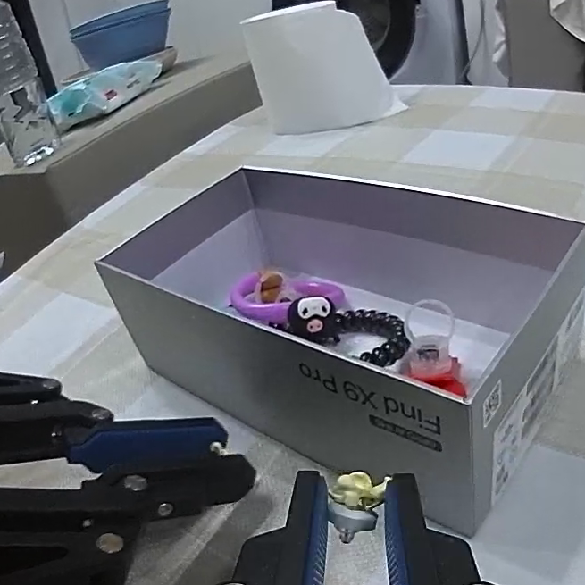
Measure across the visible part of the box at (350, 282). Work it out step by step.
Real size: about 11.4 cm
Opposite edges: (270, 436), (401, 186)
Apparent size = sqrt((401 - 270)^2 + (436 - 186)^2) = 282 px
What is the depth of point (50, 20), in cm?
178.1
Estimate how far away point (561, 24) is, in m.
0.918
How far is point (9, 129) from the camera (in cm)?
46.3
